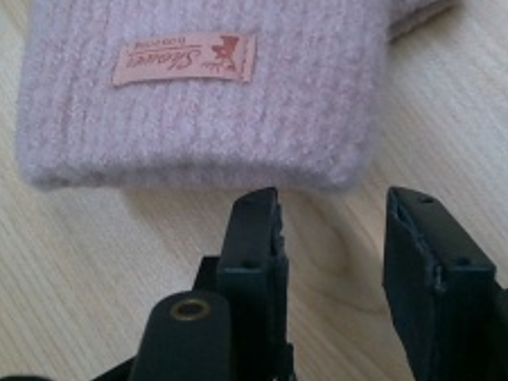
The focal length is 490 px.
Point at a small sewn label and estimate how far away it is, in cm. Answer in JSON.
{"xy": [202, 55], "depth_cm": 10.2}
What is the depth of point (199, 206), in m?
0.132
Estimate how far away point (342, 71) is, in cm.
10.2
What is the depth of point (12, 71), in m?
0.143
